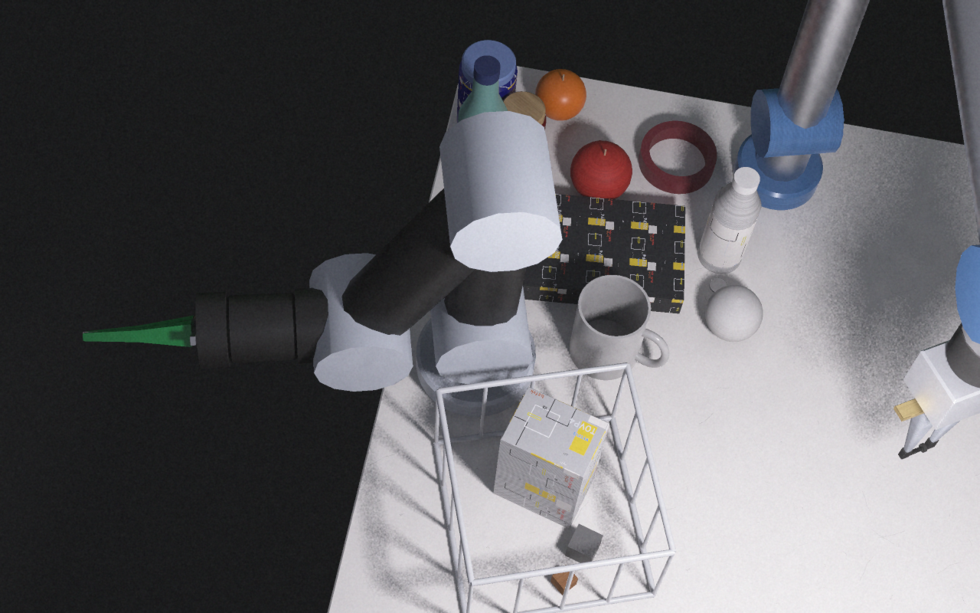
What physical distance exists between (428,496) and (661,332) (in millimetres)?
352

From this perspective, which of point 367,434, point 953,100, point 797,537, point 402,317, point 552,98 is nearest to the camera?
point 402,317

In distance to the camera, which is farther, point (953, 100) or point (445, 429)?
point (953, 100)

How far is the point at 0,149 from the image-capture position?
2.75 meters

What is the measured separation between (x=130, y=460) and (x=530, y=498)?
1077 mm

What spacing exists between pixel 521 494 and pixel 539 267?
0.967 ft

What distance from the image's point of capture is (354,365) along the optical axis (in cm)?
156.2

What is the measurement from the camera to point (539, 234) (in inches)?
53.92

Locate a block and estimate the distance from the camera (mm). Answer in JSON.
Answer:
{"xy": [562, 581], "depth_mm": 1574}

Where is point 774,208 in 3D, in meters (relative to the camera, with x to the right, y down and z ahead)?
(0.361, -0.125, 1.841)

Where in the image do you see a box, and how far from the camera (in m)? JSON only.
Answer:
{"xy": [549, 457], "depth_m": 1.503}

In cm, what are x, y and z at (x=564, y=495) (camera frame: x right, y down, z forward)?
(8.0, 20.2, 155.4)

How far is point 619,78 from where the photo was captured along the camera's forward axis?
9.541 feet

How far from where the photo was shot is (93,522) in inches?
94.51

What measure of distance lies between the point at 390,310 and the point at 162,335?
0.25m

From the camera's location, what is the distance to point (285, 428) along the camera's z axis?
2.50 metres

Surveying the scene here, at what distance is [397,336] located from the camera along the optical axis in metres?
1.55

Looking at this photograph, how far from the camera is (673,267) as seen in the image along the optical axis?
1760 millimetres

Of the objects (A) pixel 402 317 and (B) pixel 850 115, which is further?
(B) pixel 850 115
